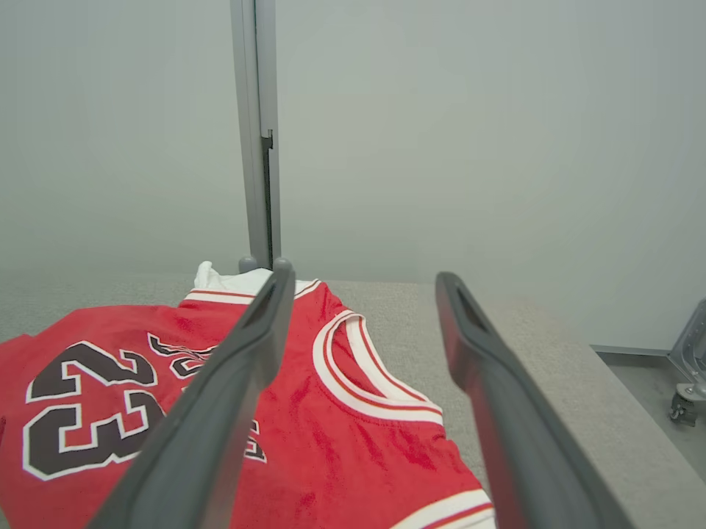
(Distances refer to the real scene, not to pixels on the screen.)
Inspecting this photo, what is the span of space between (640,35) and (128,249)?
1.005 metres

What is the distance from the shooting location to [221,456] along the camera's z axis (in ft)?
0.207

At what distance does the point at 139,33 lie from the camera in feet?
1.846

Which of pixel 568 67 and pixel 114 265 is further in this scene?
pixel 114 265

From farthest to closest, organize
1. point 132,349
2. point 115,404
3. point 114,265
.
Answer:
1. point 114,265
2. point 132,349
3. point 115,404

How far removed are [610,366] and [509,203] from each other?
1.596 ft

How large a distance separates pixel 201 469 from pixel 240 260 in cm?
72.7

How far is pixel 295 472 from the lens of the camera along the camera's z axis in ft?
0.752

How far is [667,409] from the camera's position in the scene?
2.339 feet

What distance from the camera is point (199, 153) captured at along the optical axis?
2.143 ft

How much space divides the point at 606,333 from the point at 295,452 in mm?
887

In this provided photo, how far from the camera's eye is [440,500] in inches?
8.82

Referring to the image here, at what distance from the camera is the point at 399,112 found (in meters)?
0.615

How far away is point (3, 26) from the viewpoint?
0.556 m

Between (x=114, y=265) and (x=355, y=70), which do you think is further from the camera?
(x=114, y=265)

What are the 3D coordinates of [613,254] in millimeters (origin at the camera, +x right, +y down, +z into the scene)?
(556, -22, 738)

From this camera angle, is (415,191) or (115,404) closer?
(115,404)

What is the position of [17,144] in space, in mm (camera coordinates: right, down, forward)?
(-603, -216, 646)

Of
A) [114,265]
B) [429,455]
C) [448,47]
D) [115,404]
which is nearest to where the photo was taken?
[115,404]

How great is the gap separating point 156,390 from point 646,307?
3.252 feet

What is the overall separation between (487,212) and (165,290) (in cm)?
57.2

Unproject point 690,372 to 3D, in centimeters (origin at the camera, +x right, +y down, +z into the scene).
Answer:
(77.1, 24.7, 76.8)

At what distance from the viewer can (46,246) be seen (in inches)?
29.35
